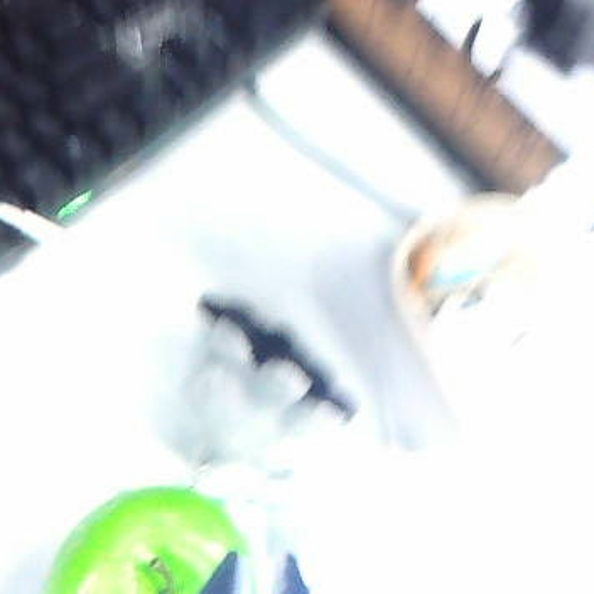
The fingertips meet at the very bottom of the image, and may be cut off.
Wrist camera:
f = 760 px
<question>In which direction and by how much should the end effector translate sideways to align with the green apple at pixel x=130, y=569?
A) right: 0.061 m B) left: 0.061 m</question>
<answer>B</answer>
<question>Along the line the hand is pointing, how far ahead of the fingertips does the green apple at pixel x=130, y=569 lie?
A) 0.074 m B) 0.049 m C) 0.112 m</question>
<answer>C</answer>
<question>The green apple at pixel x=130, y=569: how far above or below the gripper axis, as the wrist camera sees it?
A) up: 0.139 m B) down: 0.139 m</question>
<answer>B</answer>
